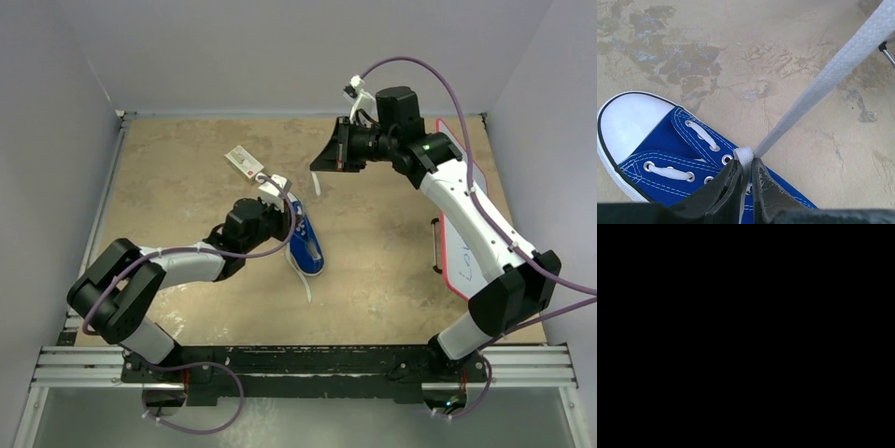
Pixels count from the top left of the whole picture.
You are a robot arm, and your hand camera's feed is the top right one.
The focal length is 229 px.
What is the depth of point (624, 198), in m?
0.21
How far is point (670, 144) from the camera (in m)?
0.20
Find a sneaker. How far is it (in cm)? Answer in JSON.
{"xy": [663, 136], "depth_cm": 19.5}
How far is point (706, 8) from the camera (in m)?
0.32
